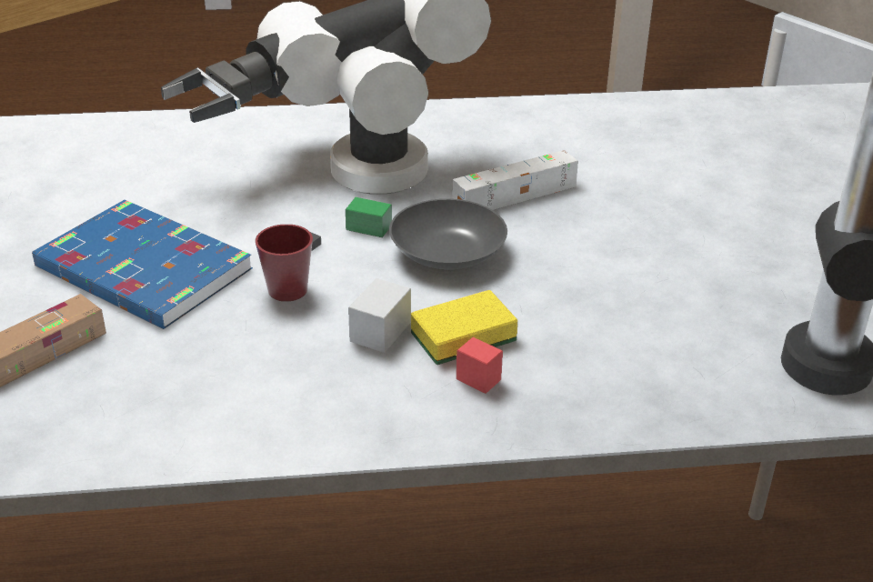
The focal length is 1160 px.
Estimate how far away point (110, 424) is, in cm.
126.1
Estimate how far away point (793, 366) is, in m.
1.325
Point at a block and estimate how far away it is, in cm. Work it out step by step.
Location: (479, 365)
Endpoints: (457, 354), (501, 375)
Size in the image = sqrt((501 - 457)^2 + (375 - 354)^2) = 49 px
True size: about 5.6 cm
Distance from the camera = focal length * true size / size in the image = 1160 * 5.6 / 49 = 132.6 cm
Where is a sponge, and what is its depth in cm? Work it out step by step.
Location: (463, 325)
Endpoints: (417, 340), (510, 312)
Size in the image = sqrt((510 - 417)^2 + (340 - 312)^2) = 97 px
True size: about 11.6 cm
Distance from the camera = focal length * true size / size in the image = 1160 * 11.6 / 97 = 138.7 cm
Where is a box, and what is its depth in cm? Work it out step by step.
Location: (379, 315)
Endpoints: (369, 348), (389, 282)
Size in the image = sqrt((389 - 369)^2 + (348 - 282)^2) = 69 px
True size: about 8.4 cm
Distance from the camera = focal length * true size / size in the image = 1160 * 8.4 / 69 = 141.2 cm
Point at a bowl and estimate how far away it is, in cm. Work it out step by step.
Location: (447, 233)
Endpoints: (389, 234), (506, 234)
Size in the image = 506 - 389 = 117 px
True size: about 15.5 cm
Distance from the camera = focal length * true size / size in the image = 1160 * 15.5 / 117 = 153.7 cm
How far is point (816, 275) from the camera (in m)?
1.508
